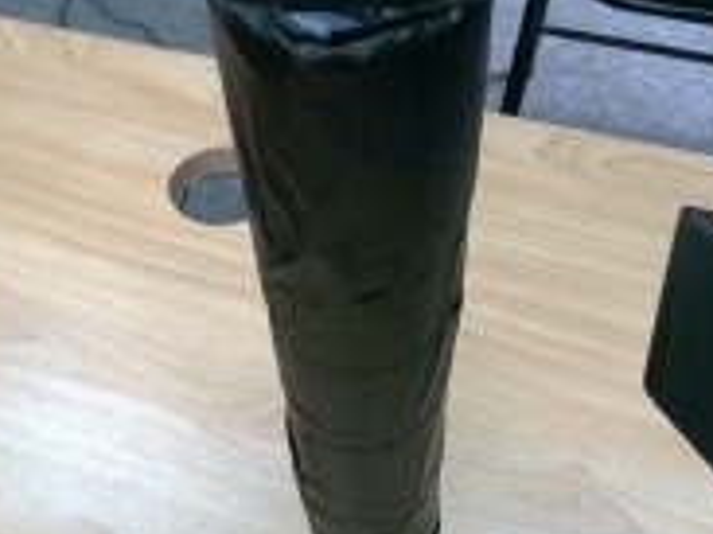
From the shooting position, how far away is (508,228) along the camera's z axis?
15.05 inches

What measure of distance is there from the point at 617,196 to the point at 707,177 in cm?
4.3

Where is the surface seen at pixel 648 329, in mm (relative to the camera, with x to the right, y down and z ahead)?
(111, 23, 354)

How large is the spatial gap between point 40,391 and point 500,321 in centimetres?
18.4

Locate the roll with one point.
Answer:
(360, 270)

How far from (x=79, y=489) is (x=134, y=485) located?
0.065 feet

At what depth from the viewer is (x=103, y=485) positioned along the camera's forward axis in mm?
298

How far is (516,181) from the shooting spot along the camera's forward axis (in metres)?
0.400

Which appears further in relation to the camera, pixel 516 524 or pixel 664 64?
pixel 664 64

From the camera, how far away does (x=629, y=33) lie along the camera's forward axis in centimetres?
144.4

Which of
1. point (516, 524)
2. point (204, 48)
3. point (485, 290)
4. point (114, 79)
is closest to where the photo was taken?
point (516, 524)

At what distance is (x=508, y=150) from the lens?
1.354 feet

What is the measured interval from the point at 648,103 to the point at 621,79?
60 mm

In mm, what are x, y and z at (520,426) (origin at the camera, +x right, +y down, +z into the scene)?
(57, 57, 324)

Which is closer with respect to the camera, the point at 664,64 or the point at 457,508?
the point at 457,508

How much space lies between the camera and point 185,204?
38.5 cm

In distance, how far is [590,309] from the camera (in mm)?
358

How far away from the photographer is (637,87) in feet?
4.546
